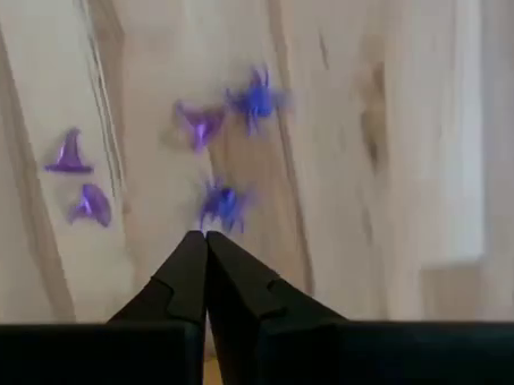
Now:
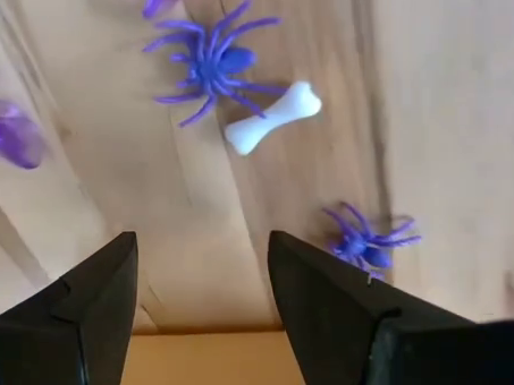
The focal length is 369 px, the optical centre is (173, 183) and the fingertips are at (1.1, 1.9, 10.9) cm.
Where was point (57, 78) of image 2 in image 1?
[133, 178]
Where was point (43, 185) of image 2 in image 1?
[102, 243]
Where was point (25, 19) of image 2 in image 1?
[126, 146]
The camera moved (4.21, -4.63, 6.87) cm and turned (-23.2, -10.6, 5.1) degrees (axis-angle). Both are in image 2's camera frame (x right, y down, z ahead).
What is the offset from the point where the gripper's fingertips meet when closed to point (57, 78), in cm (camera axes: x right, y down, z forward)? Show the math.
In image 1: (133, 178)
Lens distortion: small
With the camera's turn undone = (133, 178) rotated by (23.2, 10.6, -5.1) degrees = (194, 20)
Shift in x = 194 - 57 = 137 px
Pixels from centre = 194 - 173 = 21 px
Depth = (focal length * move right - pixels from centre * move ahead) / shift = (369 * 4.21 - 21 * 6.87) / 137 = (1553.49 - 144.27) / 137 = 1409.22 / 137 = 10.3 cm
Right of the camera = (x - centre x) * depth / focal length = (57 - 173) * 10.3 / 369 = -3.2 cm
Down from the camera = (y - centre y) * depth / focal length = (78 - 183) * 10.3 / 369 = -2.9 cm
From the fingertips = (right, down, depth) - fingertips = (-3.2, -2.9, 10.3) - (1.1, 1.9, 10.9) = (-4.3, -4.8, -0.6) cm
Would closing now pinch that exact spot? no
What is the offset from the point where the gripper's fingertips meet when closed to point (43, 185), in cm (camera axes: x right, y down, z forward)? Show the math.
In image 1: (102, 243)
Lens distortion: small
With the camera's turn undone = (102, 243) rotated by (23.2, 10.6, -5.1) degrees = (170, 94)
Shift in x = 170 - 43 = 127 px
Pixels from centre = 170 - 173 = -3 px
Depth = (focal length * move right - pixels from centre * move ahead) / shift = (369 * 4.21 - (-3) * 6.87) / 127 = (1553.49 - (-20.61)) / 127 = 1574.1 / 127 = 12.4 cm
Right of the camera = (x - centre x) * depth / focal length = (43 - 173) * 12.4 / 369 = -4.4 cm
Down from the camera = (y - centre y) * depth / focal length = (185 - 183) * 12.4 / 369 = 0.1 cm
From the fingertips = (right, down, depth) - fingertips = (-4.4, 0.1, 12.4) - (1.1, 1.9, 10.9) = (-5.5, -1.8, 1.5) cm
Would closing now pinch that exact spot? no
